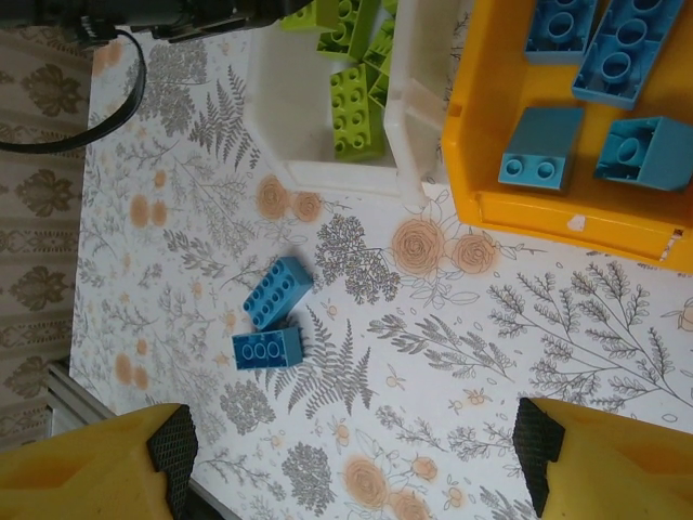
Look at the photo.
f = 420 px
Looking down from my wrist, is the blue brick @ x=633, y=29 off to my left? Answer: No.
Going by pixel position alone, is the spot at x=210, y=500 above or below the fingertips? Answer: In the camera image, the spot at x=210, y=500 is below the fingertips.
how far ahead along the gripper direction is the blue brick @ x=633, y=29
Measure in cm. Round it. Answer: 17 cm ahead.
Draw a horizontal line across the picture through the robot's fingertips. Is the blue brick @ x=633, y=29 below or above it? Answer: In the picture, the blue brick @ x=633, y=29 is above the robot's fingertips.
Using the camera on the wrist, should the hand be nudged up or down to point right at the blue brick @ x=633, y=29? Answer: In the picture, up.
